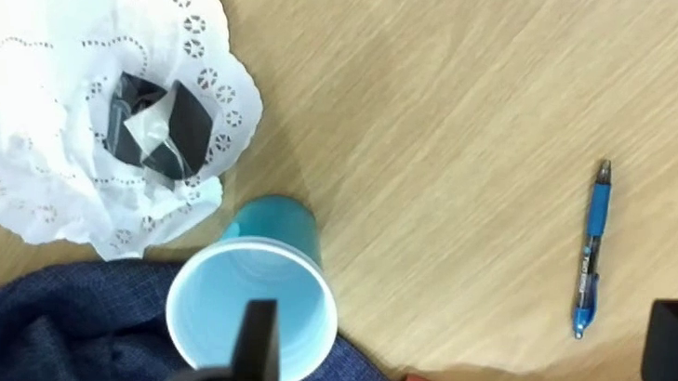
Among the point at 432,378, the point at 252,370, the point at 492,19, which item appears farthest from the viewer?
the point at 432,378

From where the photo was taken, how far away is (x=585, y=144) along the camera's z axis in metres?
0.464

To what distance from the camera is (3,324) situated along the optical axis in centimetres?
47.3

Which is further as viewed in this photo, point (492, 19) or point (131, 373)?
point (131, 373)

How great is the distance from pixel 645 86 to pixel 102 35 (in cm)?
35.0

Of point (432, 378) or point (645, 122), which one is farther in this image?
point (432, 378)

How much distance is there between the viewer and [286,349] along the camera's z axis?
41.0cm

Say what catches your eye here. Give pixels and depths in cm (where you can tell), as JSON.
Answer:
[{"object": "pen", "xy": [592, 228], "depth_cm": 47.0}, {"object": "crumpled dark wrapper", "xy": [186, 128], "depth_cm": 43.2}, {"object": "white doily", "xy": [28, 87], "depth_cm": 44.7}, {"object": "blue cup", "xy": [279, 228]}, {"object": "round wooden table", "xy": [437, 49], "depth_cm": 44.6}]

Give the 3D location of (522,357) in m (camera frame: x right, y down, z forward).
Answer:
(0.141, 0.129, 0.520)

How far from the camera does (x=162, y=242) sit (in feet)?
1.548

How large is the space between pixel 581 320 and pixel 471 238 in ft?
0.334

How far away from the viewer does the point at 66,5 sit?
43.2cm

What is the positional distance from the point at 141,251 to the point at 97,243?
30 mm

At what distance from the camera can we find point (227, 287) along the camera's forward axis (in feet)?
1.443

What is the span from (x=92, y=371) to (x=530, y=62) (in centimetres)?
36.9

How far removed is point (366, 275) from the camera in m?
0.500

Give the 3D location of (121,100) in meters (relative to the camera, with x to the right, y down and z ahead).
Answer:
(-0.141, -0.057, 0.447)

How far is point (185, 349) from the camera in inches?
15.06
